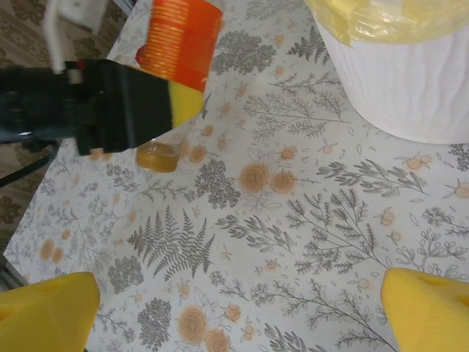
1. Tell the distance of the fingers tips to the bottle. In cm, please.
About 19.2 cm
2. does the gripper need to shift right to line up with the pale yellow plastic liner
True or false?
True
3. Along the approach vector, what's the offset from the TCP to the pale yellow plastic liner? In cm, please.
About 10.7 cm
